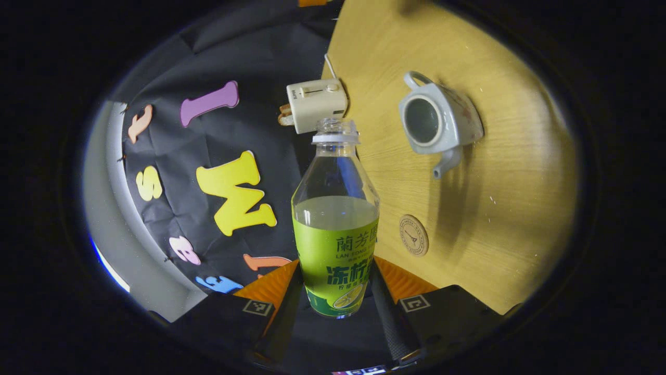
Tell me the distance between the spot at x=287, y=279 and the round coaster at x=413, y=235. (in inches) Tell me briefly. Around 9.8 inches.
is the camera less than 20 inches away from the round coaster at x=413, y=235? Yes.
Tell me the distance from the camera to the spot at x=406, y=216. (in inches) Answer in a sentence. It's about 11.3 inches away.
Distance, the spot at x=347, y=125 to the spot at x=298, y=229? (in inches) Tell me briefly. 3.2 inches or so.
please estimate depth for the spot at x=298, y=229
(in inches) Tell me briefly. 3.9 inches from the camera.
